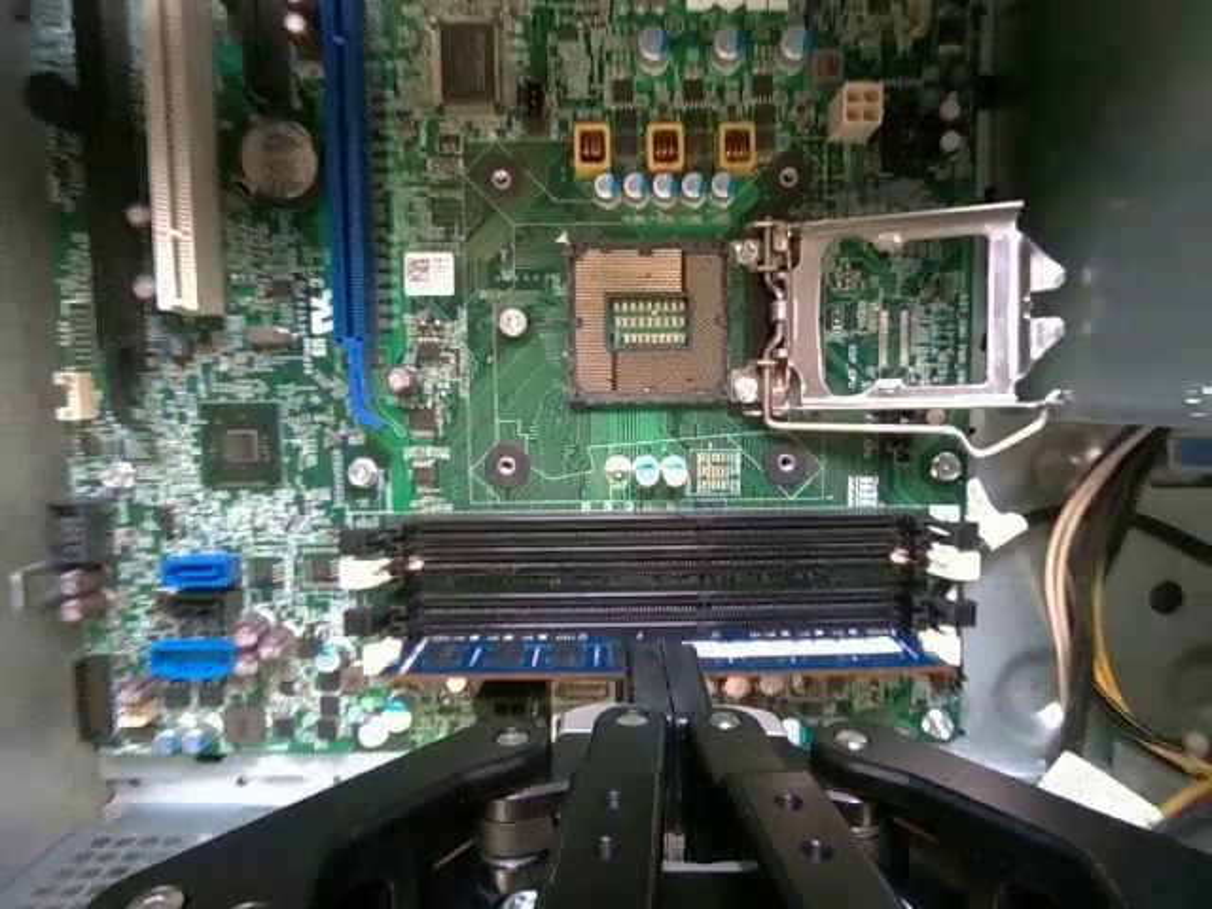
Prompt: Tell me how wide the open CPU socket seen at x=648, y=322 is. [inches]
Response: Approximately 1.6 in.

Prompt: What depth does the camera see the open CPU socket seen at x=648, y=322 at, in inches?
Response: Approximately 7.8 in.

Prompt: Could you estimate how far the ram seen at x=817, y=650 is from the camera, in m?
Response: Approximately 0.190 m.

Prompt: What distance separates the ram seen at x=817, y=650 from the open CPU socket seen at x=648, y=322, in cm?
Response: Approximately 9.5 cm.

